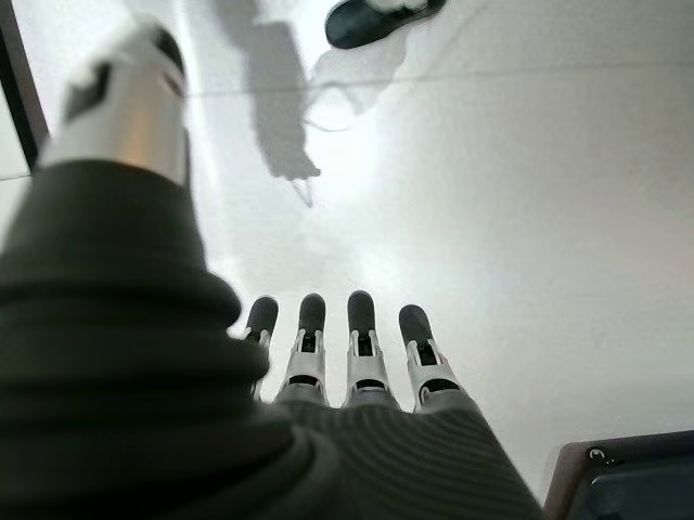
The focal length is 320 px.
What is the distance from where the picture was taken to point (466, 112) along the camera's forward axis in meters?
0.532

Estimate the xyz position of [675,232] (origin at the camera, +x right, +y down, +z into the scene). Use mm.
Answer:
(679, -60, 603)

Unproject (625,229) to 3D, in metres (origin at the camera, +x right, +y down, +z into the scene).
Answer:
(0.571, -0.065, 0.600)

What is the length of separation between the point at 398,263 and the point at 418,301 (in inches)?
3.60

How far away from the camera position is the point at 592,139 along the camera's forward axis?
547 millimetres

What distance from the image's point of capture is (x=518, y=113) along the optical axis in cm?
53.3

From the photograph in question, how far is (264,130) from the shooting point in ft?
1.746

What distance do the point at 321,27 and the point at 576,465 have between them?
3.502 ft

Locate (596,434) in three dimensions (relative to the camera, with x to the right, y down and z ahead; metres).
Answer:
(0.664, 0.412, 0.766)

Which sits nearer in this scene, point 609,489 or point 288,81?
point 288,81

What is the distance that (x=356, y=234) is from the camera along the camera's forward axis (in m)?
0.594

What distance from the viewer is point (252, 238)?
589mm

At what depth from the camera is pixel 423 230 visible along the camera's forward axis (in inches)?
23.41

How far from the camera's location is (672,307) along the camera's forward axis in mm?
658

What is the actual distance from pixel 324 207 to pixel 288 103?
178 mm

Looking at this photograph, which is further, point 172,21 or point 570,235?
point 570,235

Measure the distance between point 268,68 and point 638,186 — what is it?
0.679m

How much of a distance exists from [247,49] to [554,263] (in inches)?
26.10

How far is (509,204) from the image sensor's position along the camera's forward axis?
582 mm

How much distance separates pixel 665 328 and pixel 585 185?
1.305ft

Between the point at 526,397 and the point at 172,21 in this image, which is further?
the point at 526,397
